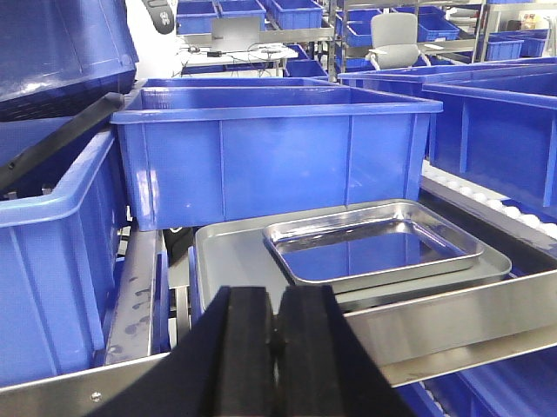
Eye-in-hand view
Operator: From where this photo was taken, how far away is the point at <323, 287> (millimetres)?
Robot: 113 mm
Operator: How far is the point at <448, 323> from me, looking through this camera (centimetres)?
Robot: 42.1 cm
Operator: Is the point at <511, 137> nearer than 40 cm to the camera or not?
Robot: no
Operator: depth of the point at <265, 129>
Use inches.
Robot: 22.9 in
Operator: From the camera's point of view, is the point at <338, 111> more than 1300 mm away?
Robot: no
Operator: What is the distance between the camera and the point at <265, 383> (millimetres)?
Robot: 80 mm
